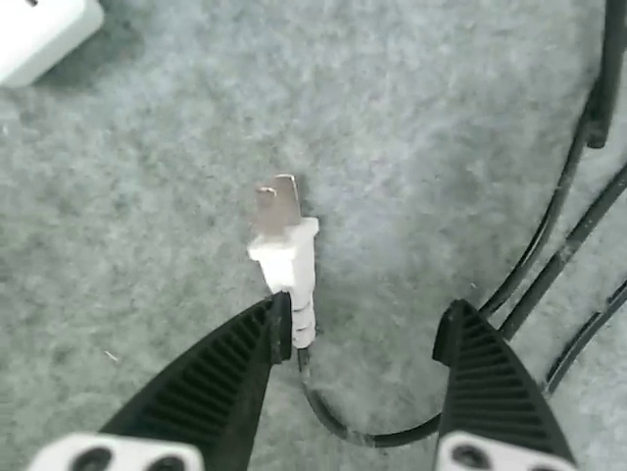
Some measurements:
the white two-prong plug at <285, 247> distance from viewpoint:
0.128 meters
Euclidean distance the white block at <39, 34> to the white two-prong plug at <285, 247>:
0.076 meters
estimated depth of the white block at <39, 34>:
0.096 meters
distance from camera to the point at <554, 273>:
0.173 meters
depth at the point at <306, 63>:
0.129 meters
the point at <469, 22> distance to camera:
0.137 meters
